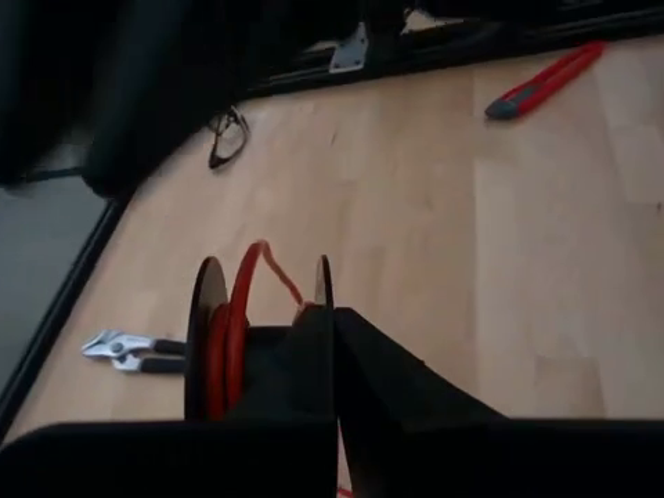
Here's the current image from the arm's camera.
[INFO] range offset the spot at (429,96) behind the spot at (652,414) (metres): 0.26
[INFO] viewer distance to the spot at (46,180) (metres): 2.21
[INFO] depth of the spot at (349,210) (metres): 0.51
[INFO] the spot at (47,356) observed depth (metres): 0.50
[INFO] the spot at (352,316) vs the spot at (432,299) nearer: spot at (352,316)
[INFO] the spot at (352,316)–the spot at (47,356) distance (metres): 0.53
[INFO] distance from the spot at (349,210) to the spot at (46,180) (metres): 2.30
